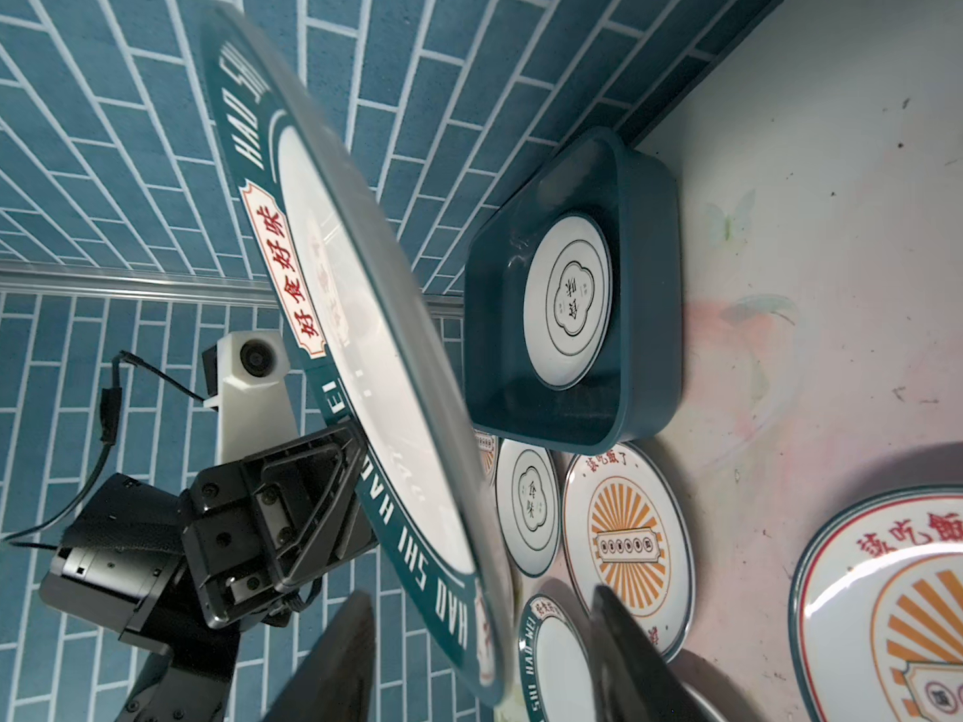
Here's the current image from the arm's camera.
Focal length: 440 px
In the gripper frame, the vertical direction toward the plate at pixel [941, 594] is down.
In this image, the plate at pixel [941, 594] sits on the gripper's right.
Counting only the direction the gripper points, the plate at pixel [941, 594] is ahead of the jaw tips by 8 centimeters.
